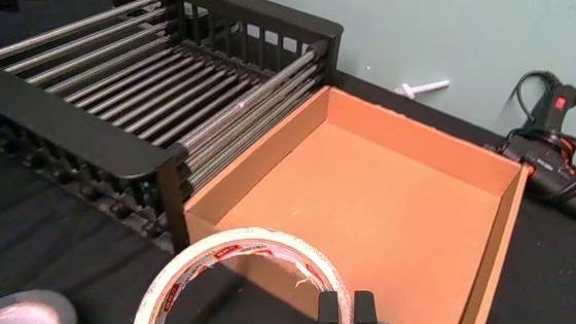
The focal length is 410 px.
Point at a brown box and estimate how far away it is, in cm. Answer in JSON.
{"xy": [409, 208], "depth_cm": 34.6}
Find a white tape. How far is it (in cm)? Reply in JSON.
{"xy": [259, 242], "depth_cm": 19.7}
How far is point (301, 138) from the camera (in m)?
0.39
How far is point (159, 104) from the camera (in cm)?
40.1
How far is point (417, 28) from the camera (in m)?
0.44
